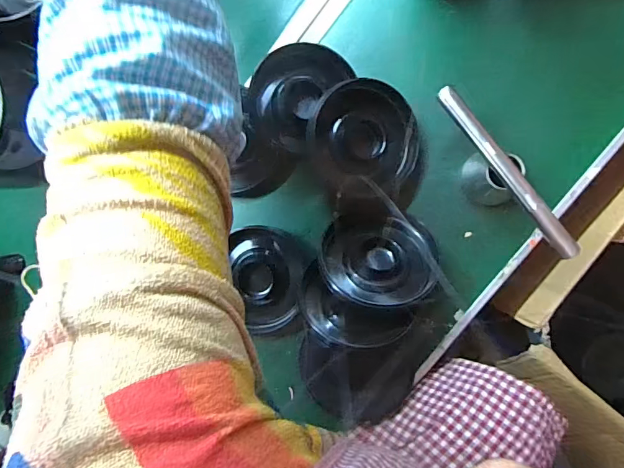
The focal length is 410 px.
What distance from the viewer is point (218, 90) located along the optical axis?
0.261 m

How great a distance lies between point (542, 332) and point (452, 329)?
0.374ft

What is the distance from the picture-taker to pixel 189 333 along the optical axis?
19.2cm

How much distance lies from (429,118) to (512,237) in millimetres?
160

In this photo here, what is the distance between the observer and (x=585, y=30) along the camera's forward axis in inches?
18.19

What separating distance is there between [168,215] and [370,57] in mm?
358

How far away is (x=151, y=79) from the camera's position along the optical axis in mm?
233

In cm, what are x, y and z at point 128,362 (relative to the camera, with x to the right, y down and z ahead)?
(-7.8, 5.5, 17.3)

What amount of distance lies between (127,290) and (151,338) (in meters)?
0.026

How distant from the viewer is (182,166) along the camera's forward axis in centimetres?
22.9

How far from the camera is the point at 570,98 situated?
46.4 cm

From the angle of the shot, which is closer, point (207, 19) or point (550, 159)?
point (207, 19)

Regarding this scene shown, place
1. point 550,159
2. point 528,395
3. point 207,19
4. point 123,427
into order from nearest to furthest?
point 123,427, point 207,19, point 528,395, point 550,159

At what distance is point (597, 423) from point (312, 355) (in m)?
0.358

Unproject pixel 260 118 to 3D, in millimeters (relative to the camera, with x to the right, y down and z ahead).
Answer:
(-57, -126, 451)

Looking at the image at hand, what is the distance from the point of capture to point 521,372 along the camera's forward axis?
1.722 feet

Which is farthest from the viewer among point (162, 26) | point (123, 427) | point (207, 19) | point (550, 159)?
point (550, 159)

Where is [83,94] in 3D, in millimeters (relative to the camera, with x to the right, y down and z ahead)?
(-120, -73, 213)

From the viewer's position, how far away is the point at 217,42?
0.269m

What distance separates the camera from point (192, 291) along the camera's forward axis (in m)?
0.204

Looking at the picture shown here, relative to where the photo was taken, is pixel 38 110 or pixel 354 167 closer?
pixel 38 110

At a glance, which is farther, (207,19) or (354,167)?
(354,167)

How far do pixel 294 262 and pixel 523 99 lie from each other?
0.321 m
